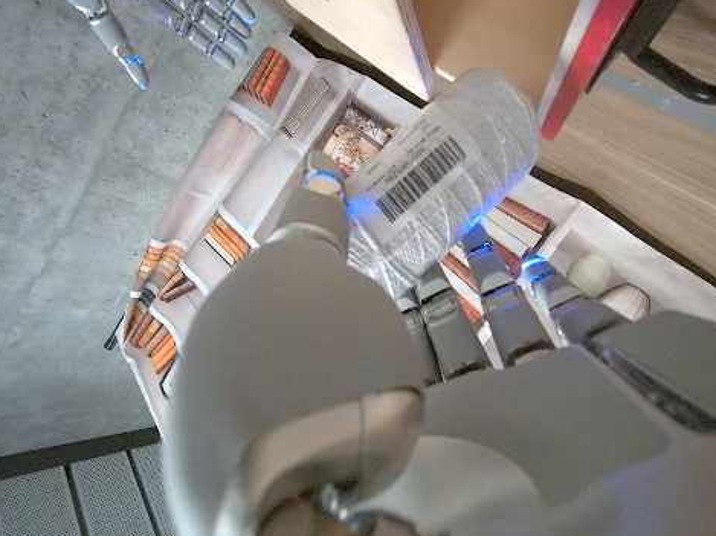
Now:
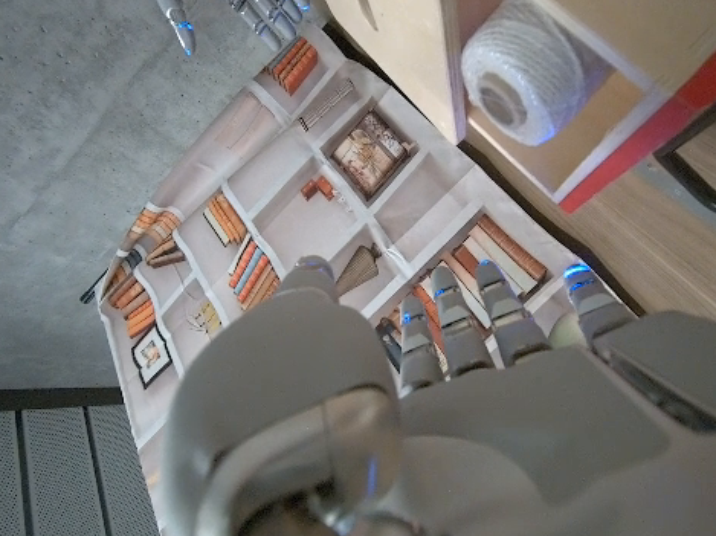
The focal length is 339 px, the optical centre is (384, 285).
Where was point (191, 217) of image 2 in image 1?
[194, 246]
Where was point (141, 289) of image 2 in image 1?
[159, 324]
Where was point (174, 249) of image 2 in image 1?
[184, 280]
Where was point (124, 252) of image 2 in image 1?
[137, 293]
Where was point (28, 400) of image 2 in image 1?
[73, 454]
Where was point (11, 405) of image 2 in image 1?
[59, 461]
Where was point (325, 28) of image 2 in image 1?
[293, 34]
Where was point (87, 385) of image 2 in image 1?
[126, 429]
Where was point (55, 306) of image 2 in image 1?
[83, 358]
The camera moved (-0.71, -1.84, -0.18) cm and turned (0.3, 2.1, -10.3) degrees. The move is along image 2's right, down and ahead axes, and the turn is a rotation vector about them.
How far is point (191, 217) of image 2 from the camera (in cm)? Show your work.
Same point in image 1: (194, 246)
Lens distortion: small
Without the rotation = (194, 246) rotated by (-0.3, -2.1, 10.3) degrees = (188, 212)
Disparity in y = 212 - 217 = -5 px, too small to triangulate
Depth by eye ≈ 80.1 cm
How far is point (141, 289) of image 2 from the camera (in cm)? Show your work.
Same point in image 1: (159, 324)
Lens distortion: small
Without the rotation = (159, 324) rotated by (-0.3, -2.1, 10.3) degrees = (137, 284)
Disparity in y = 284 - 289 = -5 px, too small to triangulate
Depth by eye ≈ 81.9 cm
